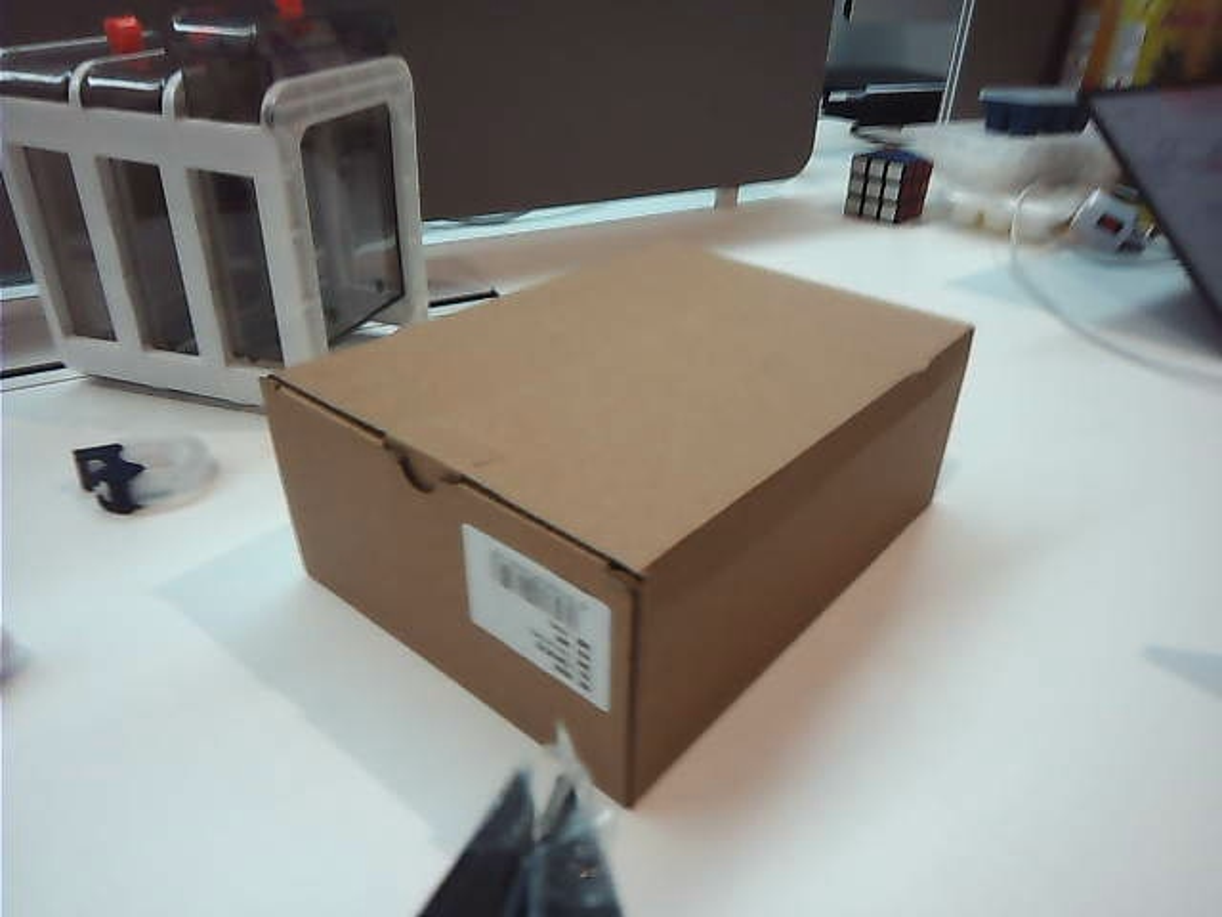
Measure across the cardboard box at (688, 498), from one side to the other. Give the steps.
Actual span ≈ 18.6 cm
Edge pixels: (492, 304), (810, 619)
Span in the image = √((810 - 492)² + (619 - 304)²) = 448 px
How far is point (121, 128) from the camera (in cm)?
39.6
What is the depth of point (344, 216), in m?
0.465
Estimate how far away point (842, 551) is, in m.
0.340
